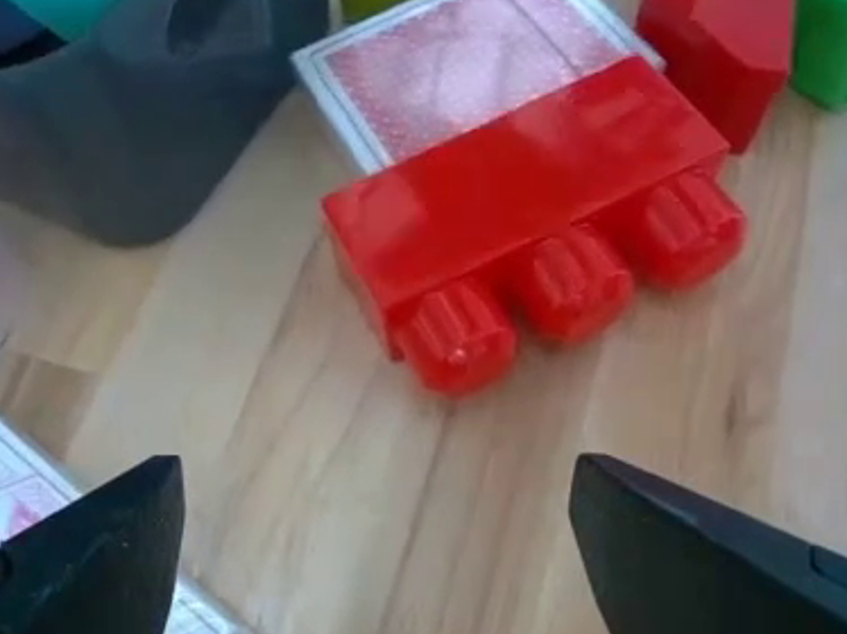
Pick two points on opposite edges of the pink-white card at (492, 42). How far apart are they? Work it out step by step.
True size ~ 9.1 cm
Edge pixels: (318, 103), (603, 4)
Apparent size = sqrt((603 - 318)**2 + (103 - 4)**2) = 302 px
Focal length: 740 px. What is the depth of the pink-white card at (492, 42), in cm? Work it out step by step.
Distance from the camera = focal length * true size / apparent size = 740 * 9.1 / 302 = 22.3 cm
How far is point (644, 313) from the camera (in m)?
0.196
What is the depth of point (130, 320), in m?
0.223
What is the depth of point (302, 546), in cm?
18.5
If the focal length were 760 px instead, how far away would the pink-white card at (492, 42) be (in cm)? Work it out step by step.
Distance from the camera = focal length * true size / apparent size = 760 * 9.1 / 302 = 22.9 cm
